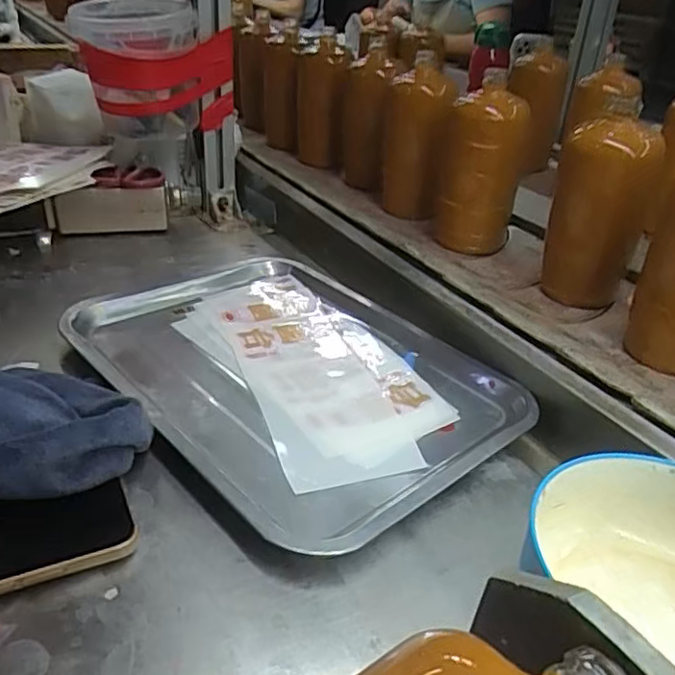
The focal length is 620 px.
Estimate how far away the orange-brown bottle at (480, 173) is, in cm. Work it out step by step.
Edges: (502, 69), (464, 255)
Actual span: about 21.4 cm
Span in the image = sqrt((502 - 464)^2 + (255 - 69)^2) = 190 px
Depth = focal length * actual span / span in the image = 620 * 21.4 / 190 = 69.8 cm
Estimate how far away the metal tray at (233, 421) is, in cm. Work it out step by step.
Edges: (89, 297), (348, 553)
Actual span: about 30.7 cm
Span in the image = sqrt((348 - 89)^2 + (553 - 297)^2) = 364 px
Depth = focal length * actual span / span in the image = 620 * 30.7 / 364 = 52.3 cm
